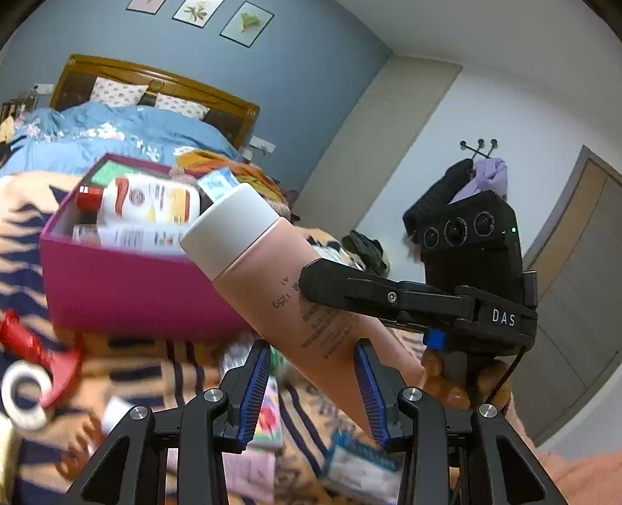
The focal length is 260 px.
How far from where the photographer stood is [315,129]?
92.15 inches

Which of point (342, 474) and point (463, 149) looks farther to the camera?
point (463, 149)

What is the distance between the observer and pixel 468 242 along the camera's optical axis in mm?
157

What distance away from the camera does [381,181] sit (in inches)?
77.86

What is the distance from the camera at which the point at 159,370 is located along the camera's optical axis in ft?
0.61

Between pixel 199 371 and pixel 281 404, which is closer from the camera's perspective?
pixel 199 371

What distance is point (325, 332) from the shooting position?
0.10m

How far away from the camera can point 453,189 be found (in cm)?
142.4

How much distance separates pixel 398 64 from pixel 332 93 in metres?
0.78

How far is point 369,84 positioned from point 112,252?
9.243ft

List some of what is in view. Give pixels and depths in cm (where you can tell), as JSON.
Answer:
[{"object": "white cap", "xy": [230, 231], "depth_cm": 10.0}, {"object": "magenta box", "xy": [135, 287], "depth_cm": 18.2}, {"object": "floral tissue pack", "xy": [266, 418], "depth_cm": 19.5}, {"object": "blue-white card", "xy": [363, 460], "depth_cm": 20.2}, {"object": "red cap", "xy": [89, 198]}, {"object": "tape roll", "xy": [23, 394]}]

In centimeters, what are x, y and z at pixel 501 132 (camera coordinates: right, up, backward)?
(128.1, 86.3, -128.3)

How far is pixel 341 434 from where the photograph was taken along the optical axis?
8.99 inches

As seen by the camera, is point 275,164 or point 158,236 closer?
point 158,236

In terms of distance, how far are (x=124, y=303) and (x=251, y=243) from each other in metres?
0.17

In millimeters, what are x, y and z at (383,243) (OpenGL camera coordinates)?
(533, 74, -1874)

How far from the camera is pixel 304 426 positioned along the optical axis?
0.760 ft

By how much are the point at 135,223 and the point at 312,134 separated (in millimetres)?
2426
